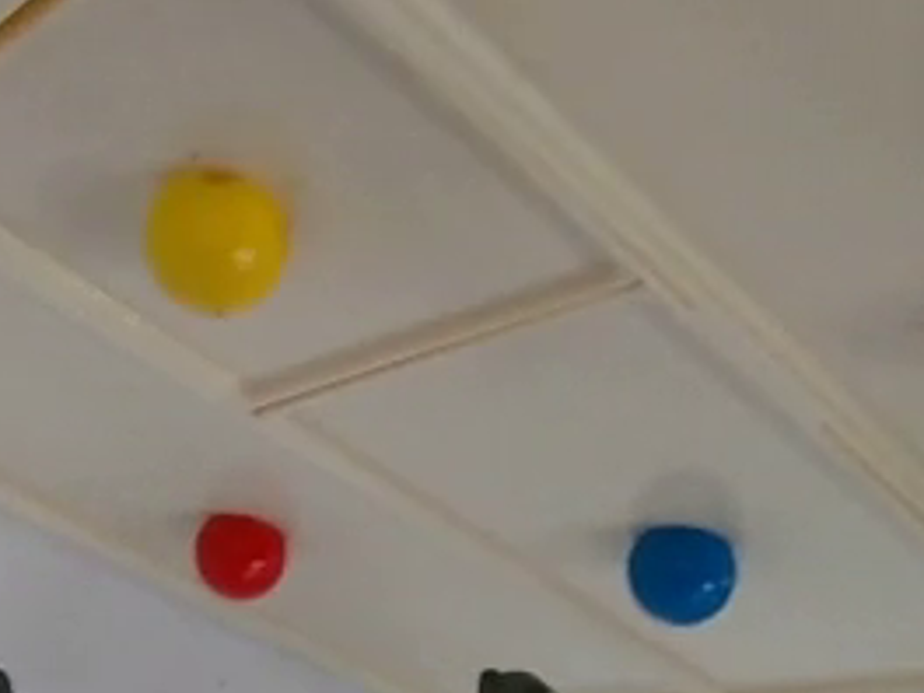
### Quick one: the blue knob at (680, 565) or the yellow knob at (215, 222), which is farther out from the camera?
The blue knob.

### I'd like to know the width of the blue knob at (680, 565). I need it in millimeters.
Roughly 19 millimetres.

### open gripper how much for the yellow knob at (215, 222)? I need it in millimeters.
Roughly 18 millimetres.

